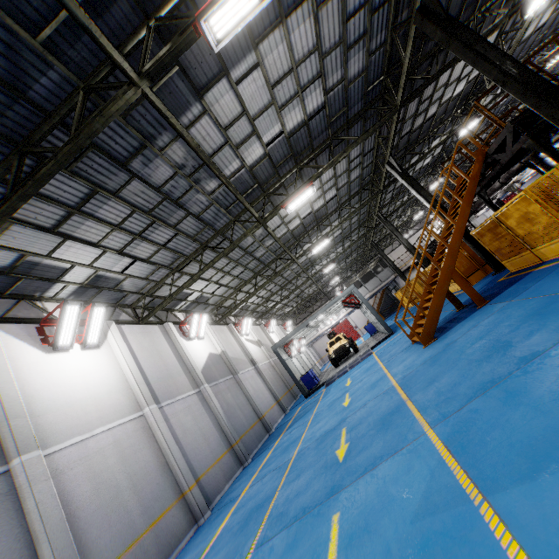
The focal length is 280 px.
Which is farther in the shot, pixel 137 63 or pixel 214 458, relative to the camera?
pixel 214 458

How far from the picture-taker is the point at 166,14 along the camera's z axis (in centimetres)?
560

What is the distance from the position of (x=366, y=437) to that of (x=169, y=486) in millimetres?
6967

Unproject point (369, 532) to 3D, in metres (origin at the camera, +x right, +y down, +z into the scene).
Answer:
(1.10, 3.11, 3.44)

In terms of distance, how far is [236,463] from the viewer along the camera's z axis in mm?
12461

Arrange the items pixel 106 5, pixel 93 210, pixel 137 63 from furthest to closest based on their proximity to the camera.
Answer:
1. pixel 93 210
2. pixel 137 63
3. pixel 106 5

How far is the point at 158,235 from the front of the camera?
35.9ft

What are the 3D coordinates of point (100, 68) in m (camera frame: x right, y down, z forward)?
(-3.69, -4.33, 5.74)

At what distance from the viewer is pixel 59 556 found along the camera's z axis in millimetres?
5746

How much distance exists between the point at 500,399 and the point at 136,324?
13442mm

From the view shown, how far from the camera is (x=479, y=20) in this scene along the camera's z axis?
1230cm

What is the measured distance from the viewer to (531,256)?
992cm

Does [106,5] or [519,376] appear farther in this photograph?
[106,5]

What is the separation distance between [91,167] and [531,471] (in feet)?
32.4

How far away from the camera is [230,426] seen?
44.2ft

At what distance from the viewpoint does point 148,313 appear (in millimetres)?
14617

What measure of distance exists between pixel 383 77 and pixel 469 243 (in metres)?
8.69

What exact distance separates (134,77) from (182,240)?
7319 mm

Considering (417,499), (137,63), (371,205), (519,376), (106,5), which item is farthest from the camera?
(371,205)

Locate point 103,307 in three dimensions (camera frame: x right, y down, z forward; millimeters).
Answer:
(-6474, 1012, 10281)

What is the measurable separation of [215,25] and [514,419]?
7.77m

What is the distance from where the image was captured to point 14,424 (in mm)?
6574

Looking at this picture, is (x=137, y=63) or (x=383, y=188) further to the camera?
(x=383, y=188)
